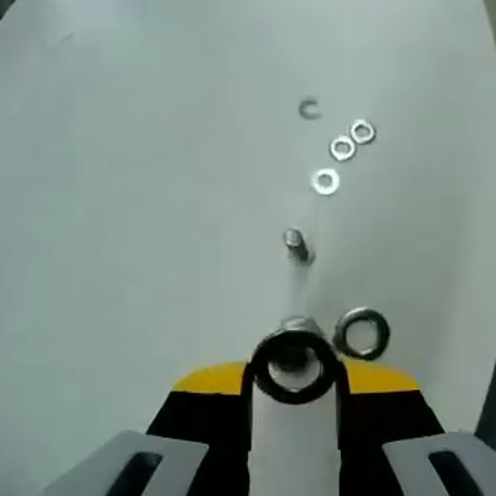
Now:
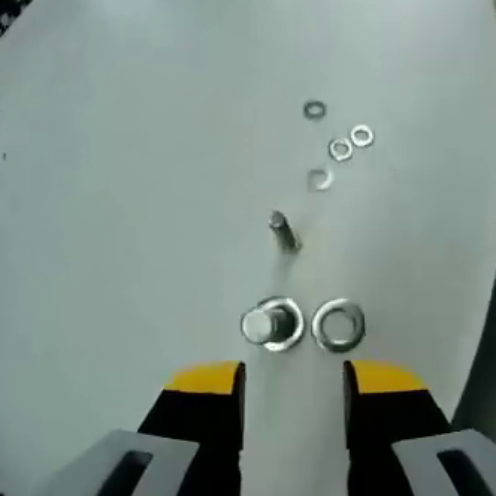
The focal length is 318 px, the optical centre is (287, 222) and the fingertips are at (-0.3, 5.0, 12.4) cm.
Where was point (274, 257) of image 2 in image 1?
[288, 273]
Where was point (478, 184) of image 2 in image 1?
[485, 173]
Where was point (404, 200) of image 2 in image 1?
[413, 197]
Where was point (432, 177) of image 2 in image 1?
[438, 170]
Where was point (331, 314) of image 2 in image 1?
[353, 324]
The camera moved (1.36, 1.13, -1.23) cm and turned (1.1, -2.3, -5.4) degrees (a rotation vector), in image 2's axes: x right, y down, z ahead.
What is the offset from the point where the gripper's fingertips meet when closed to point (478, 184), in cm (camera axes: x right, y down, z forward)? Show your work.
In image 1: (485, 173)
Lens distortion: too large to triangulate
Estimated depth ≈ 22.1 cm
Right of the camera ≈ 15.4 cm
Down from the camera ≈ -3.1 cm
From the fingertips = (right, down, depth) - fingertips = (15.4, -3.1, 22.1) - (-0.3, 5.0, 12.4) = (15.7, -8.1, 9.7) cm
If I closed now, would that point be between the fingertips? no
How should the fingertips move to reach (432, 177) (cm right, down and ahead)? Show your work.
In image 1: (438, 170)
Lens distortion: too large to triangulate
Estimated depth ≈ 22.9 cm
Right of the camera ≈ 11.4 cm
Down from the camera ≈ -3.6 cm
From the fingertips = (right, down, depth) - fingertips = (11.4, -3.6, 22.9) - (-0.3, 5.0, 12.4) = (11.7, -8.6, 10.5) cm
If I closed now, would that point be between the fingertips? no
